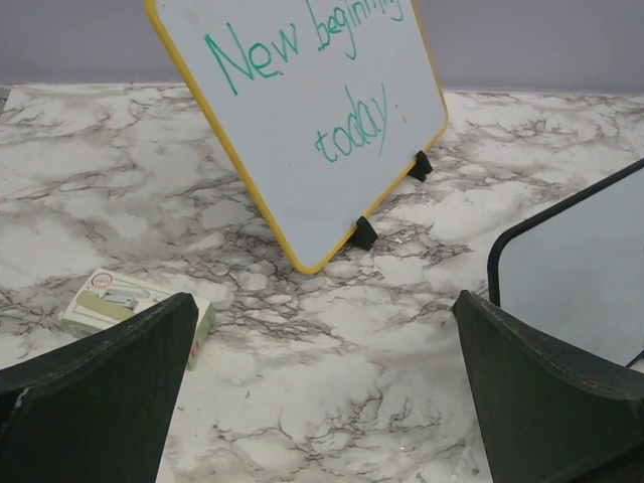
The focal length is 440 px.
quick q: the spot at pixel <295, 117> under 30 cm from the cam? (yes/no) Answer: No
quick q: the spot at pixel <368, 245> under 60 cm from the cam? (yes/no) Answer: Yes
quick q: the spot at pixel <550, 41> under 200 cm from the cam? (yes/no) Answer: Yes
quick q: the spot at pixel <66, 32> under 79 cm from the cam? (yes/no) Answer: Yes
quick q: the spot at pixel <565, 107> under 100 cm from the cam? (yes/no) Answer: Yes
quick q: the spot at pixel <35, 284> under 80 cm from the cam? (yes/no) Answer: Yes
